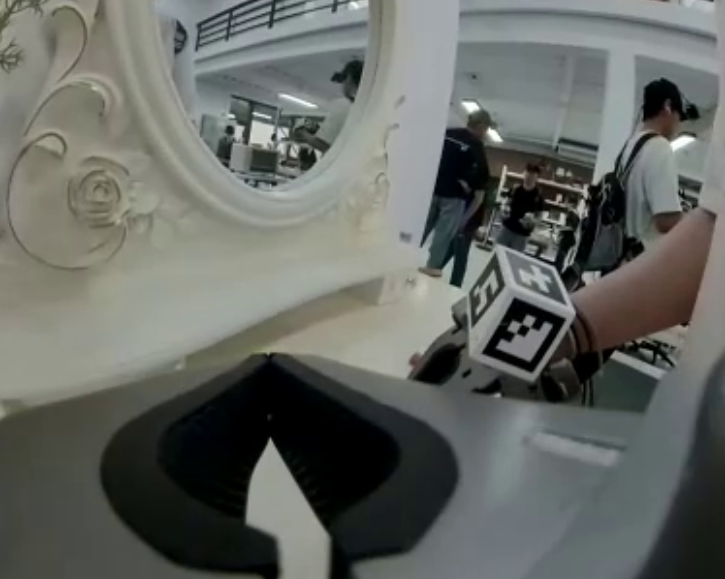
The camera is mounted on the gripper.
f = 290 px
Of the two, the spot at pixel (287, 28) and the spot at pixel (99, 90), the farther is the spot at pixel (287, 28).
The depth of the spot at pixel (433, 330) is 55.9 centimetres.
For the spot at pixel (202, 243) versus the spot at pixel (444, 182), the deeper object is the spot at pixel (444, 182).
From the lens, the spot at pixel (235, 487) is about 9.2 centimetres away.
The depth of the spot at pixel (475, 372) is 27.9 centimetres.
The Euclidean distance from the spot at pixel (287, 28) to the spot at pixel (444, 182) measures 277.5 centimetres.
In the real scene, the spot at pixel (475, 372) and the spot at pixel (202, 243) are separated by 32.2 centimetres, point to point.
